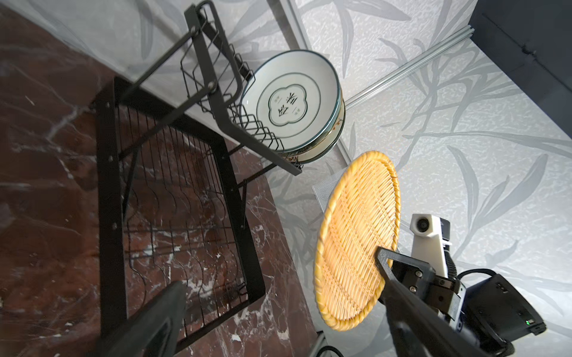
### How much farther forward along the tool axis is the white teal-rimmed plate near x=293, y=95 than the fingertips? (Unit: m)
Approximately 0.361 metres.

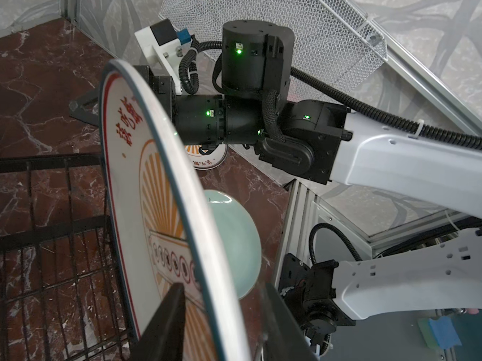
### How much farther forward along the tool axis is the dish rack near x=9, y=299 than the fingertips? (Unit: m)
Approximately 0.134 metres.

